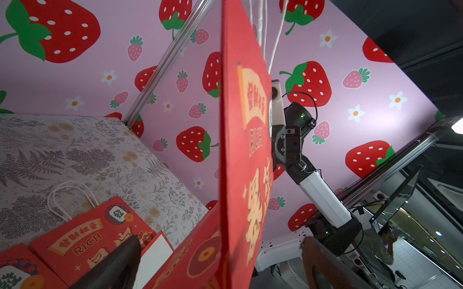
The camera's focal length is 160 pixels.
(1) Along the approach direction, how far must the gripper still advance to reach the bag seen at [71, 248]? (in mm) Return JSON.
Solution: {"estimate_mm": 151}
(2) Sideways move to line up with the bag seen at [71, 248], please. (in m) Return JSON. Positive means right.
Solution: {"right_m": -0.321}
